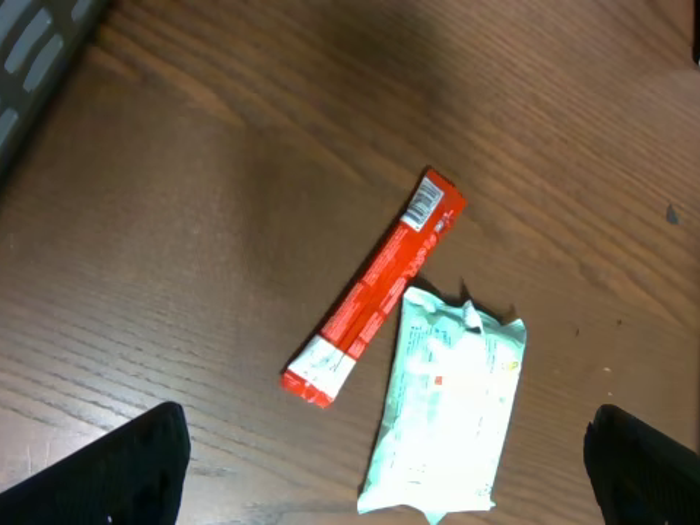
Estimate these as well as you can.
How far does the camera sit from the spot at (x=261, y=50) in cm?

Roughly 27.7 centimeters from the viewpoint.

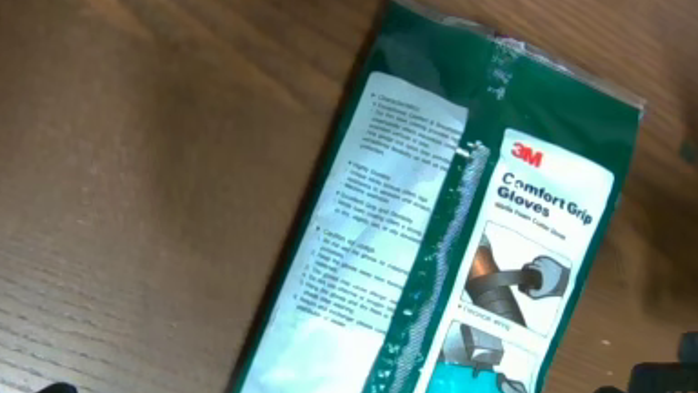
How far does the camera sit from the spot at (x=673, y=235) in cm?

Roughly 36.6 centimeters from the viewpoint.

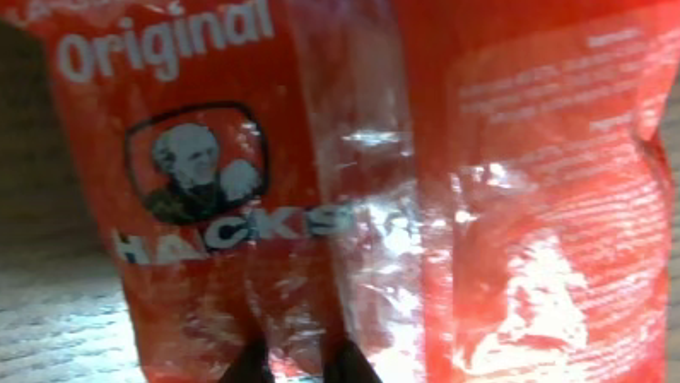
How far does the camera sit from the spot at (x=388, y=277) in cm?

Roughly 8.4 centimeters from the viewpoint.

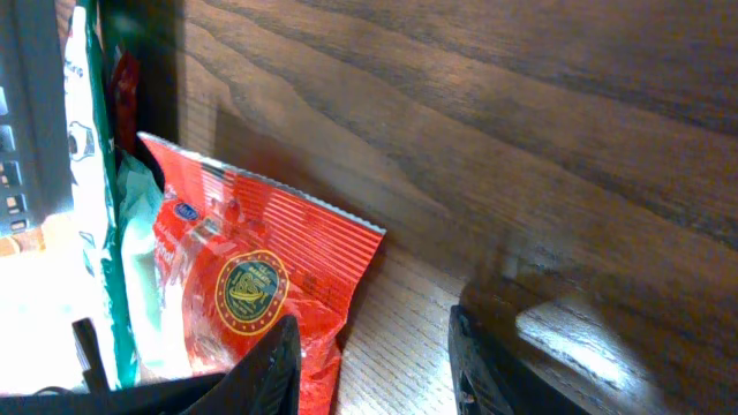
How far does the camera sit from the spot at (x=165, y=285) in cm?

Roughly 16.2 centimeters from the viewpoint.

